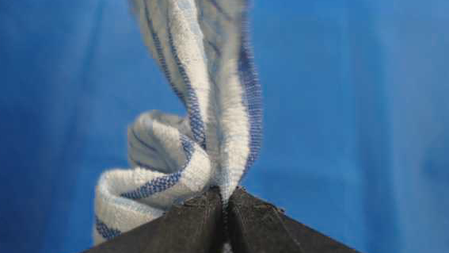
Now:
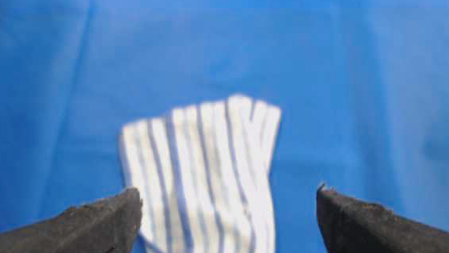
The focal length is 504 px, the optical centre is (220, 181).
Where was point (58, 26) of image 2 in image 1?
[70, 34]
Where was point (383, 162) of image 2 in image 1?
[381, 185]
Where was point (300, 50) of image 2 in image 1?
[305, 71]
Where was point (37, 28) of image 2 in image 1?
[50, 34]
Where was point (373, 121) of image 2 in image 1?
[373, 145]
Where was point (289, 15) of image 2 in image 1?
[296, 36]
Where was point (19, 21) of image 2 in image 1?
[32, 27]
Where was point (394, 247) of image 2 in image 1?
on the gripper
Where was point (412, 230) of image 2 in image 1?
on the gripper
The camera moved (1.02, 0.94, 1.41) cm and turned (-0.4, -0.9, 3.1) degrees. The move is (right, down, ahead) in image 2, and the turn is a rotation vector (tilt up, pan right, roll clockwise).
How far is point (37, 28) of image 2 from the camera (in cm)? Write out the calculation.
Same point in image 1: (50, 34)
Lens distortion: small
With the camera's turn undone = (50, 34) rotated by (0.4, 0.9, -3.1) degrees = (51, 40)
Parallax in x = 51 − 37 = 14 px
Pixels from centre = 51 − 220 = -169 px
Depth = (focal length × move right − pixels from centre × move ahead) ÷ parallax = (504 × 1.02 − (-169) × 1.41) ÷ 14 = (514.08 − (-238.29)) ÷ 14 = 752.37 ÷ 14 = 53.7 cm
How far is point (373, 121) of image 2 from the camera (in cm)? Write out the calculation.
Same point in image 1: (373, 145)
Lens distortion: small
With the camera's turn undone = (373, 145) rotated by (0.4, 0.9, -3.1) degrees = (379, 133)
Parallax in y = 133 − 121 = 12 px
Pixels from centre = 133 − 181 = -48 px
Depth = (focal length × move down − pixels from centre × move ahead) ÷ parallax = (504 × 0.94 − (-48) × 1.41) ÷ 12 = (473.76 − (-67.68)) ÷ 12 = 541.44 ÷ 12 = 45.1 cm
